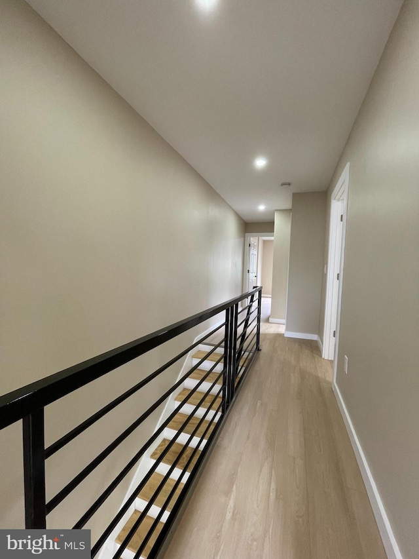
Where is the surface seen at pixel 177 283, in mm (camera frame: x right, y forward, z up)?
(-378, 2791, -46)

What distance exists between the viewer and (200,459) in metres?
1.41

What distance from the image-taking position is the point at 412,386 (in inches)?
34.7

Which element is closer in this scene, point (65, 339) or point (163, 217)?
point (65, 339)

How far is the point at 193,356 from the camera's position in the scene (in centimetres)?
340

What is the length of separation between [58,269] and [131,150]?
116 centimetres

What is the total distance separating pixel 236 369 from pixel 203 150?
2293mm

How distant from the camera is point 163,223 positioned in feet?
8.04

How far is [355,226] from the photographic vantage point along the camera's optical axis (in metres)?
1.83

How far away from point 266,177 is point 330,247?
4.24ft

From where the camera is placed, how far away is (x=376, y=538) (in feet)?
3.54

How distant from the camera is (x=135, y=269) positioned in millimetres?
2061

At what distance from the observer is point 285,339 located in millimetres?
4082

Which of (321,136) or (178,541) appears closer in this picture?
(178,541)

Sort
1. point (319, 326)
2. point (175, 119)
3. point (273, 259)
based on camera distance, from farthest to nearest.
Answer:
1. point (273, 259)
2. point (319, 326)
3. point (175, 119)

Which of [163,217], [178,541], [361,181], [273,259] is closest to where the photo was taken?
[178,541]

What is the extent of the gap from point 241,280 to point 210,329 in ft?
7.24

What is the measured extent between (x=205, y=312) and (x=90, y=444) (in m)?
1.32

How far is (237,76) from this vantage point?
1585 mm

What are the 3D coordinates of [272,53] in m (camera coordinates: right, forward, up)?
(0.37, 1.41, 1.33)

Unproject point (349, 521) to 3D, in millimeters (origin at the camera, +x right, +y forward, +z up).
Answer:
(672, 1152, -1165)

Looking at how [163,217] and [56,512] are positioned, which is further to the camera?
[163,217]

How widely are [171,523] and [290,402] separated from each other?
140 centimetres
